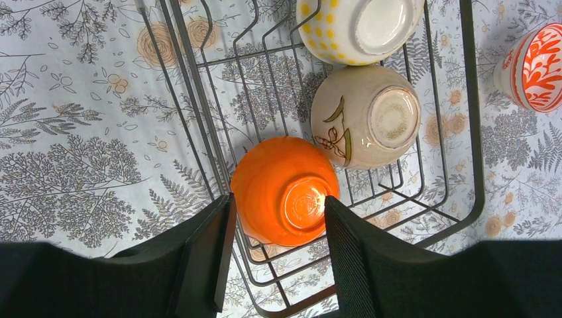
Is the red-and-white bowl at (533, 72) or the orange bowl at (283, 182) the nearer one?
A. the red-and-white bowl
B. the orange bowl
B
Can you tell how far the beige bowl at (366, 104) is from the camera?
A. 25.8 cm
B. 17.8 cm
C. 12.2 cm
A
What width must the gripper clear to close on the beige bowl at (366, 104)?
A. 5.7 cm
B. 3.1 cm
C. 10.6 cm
C
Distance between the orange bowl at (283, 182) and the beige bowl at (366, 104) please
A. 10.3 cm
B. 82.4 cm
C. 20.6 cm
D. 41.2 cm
A
